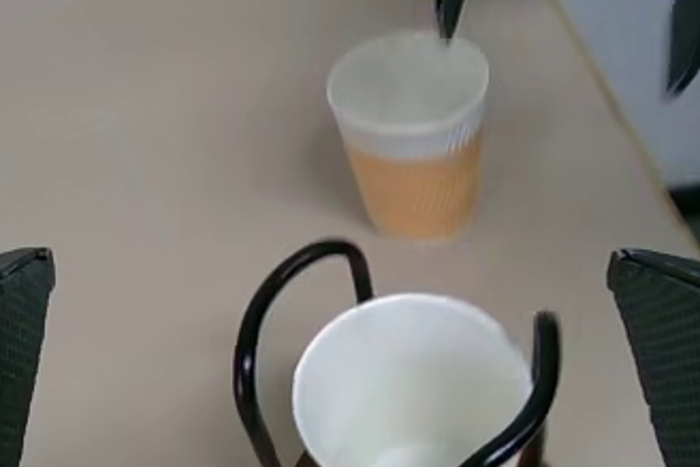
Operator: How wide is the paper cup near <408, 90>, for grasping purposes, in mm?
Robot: 57mm
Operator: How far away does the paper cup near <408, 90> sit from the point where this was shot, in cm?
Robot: 36.8cm
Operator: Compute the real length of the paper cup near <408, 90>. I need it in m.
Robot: 0.093m
